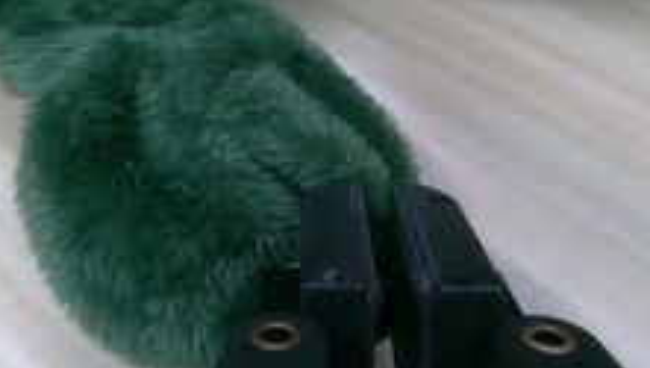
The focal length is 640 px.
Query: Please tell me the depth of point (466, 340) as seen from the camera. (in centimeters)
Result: 7.3 centimeters
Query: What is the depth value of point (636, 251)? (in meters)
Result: 0.130 meters
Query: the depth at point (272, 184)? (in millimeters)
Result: 98 millimeters
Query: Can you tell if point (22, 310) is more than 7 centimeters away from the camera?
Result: yep
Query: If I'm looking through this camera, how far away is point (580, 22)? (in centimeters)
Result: 15.7 centimeters
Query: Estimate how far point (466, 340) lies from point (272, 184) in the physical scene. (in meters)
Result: 0.039 meters
